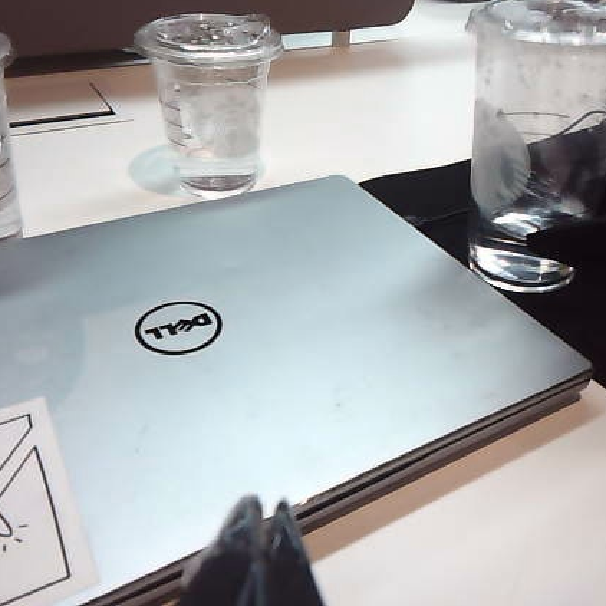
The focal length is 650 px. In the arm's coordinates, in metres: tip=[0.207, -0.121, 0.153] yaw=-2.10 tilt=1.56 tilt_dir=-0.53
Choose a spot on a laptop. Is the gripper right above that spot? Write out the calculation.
Laptop: pixel (190, 376)
Going straight down, the gripper lands: below the picture
Error right in the picture ≈ -0.052 m
Error up in the picture ≈ 0.163 m
Picture right, in the arm's axes = (cos(yaw), sin(yaw)) = (cos(-2.10), sin(-2.10)) = (-0.505, -0.863)
Picture up, in the arm's axes = (-sin(yaw), cos(yaw)) = (0.863, -0.505)
Move = error right × picture right + error up × picture up = -0.052 × (-0.505, -0.863) + 0.163 × (0.863, -0.505) = (0.167, -0.037) m
Target = tip + move = (0.207, -0.121) + (0.167, -0.037) = (0.374, -0.158) m
Length of the move = √(0.167² + (-0.037)²) = 0.171 m
Lined up (within 0.02 m)? 0.171 ≥ 0.02, so no
